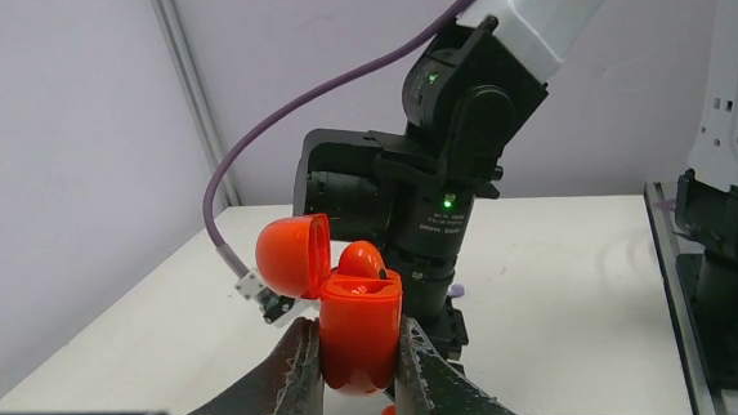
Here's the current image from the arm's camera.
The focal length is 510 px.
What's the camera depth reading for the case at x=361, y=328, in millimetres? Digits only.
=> 121
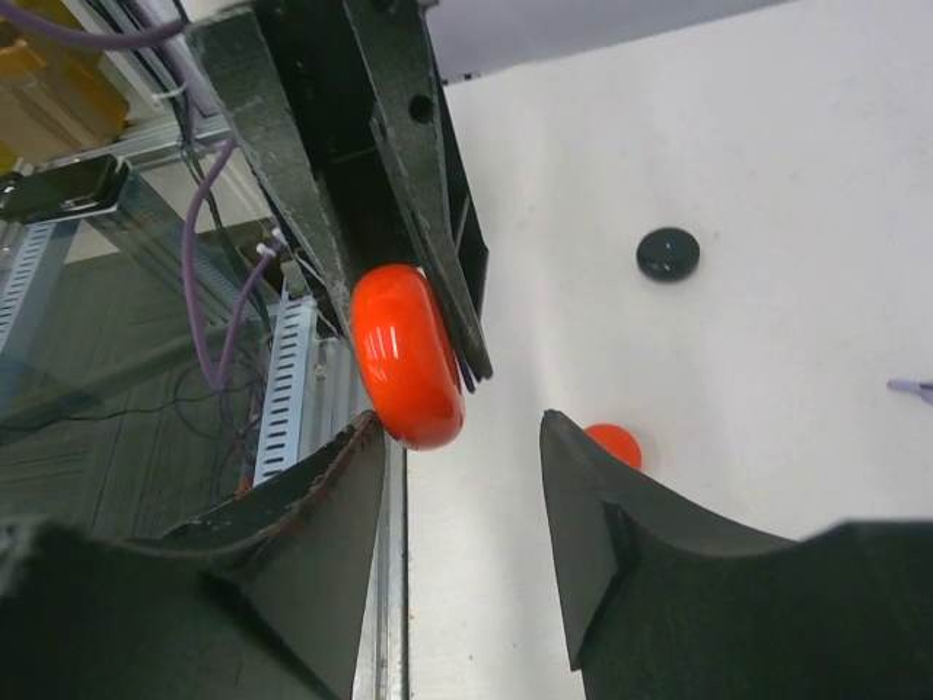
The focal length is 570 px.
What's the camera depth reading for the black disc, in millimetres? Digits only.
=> 451
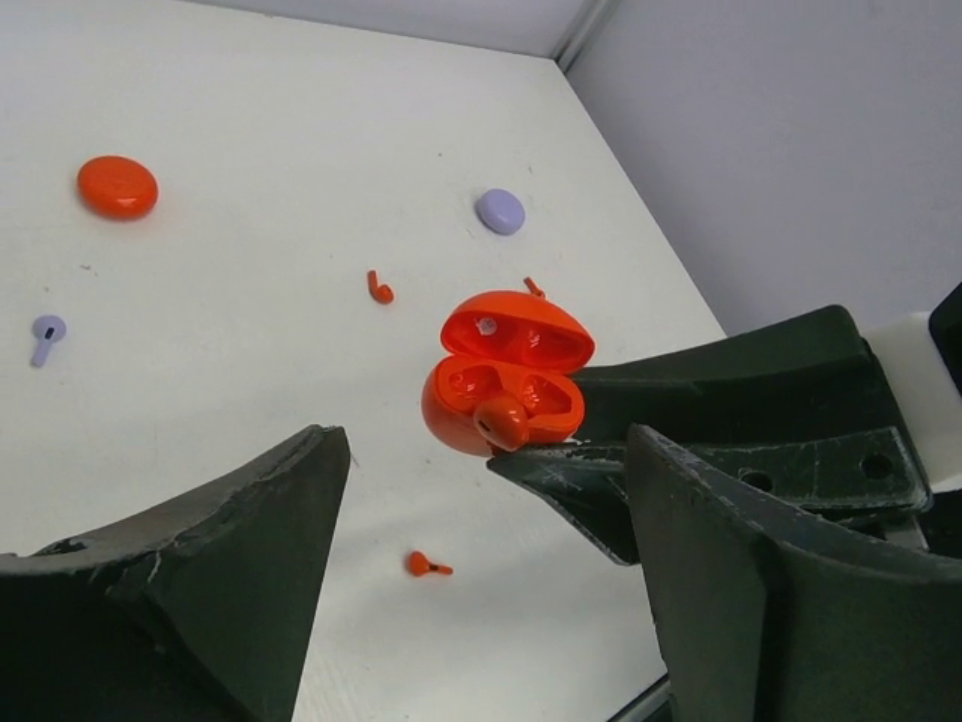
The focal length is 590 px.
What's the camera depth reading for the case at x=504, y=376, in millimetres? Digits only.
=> 172
